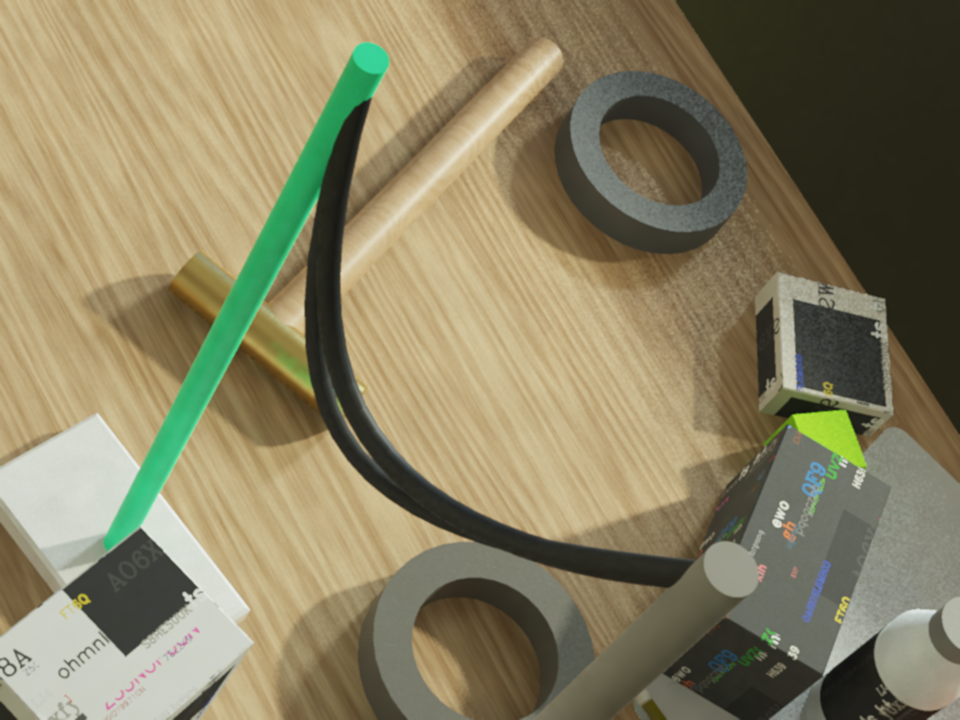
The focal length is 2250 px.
the box at pixel (802, 574) depth from viewpoint: 111 cm
pixel (862, 537) camera range: 114 cm
depth at pixel (535, 639): 112 cm
sensor-to-pixel (243, 310) distance: 87 cm
